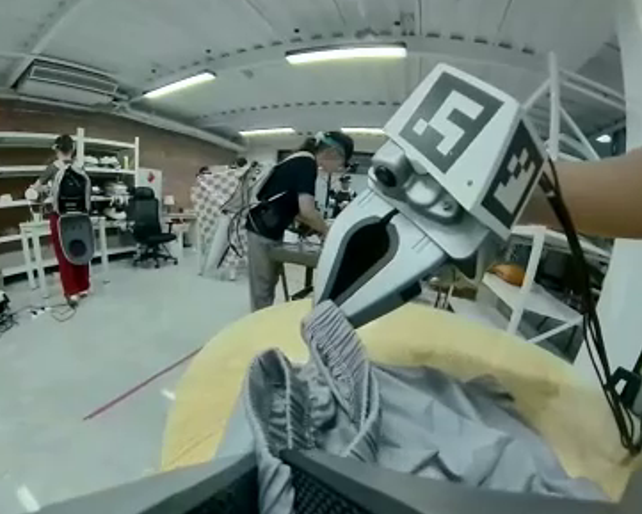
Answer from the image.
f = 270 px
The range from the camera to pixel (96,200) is 3.20 metres.
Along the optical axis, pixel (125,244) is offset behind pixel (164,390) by 2.97 metres.
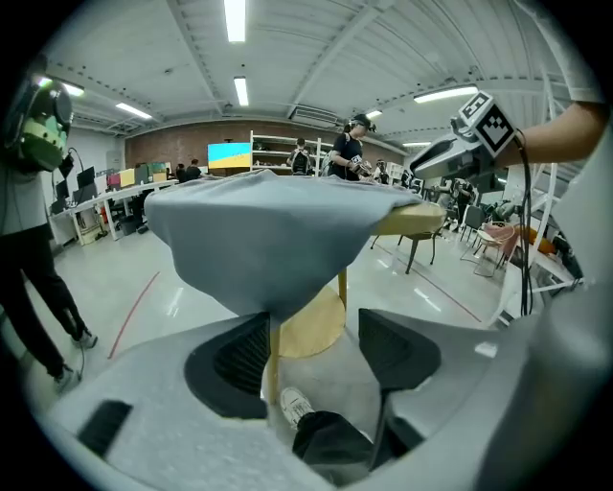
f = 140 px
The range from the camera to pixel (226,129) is 3.37 metres.
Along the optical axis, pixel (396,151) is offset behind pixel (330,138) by 0.79 metres.
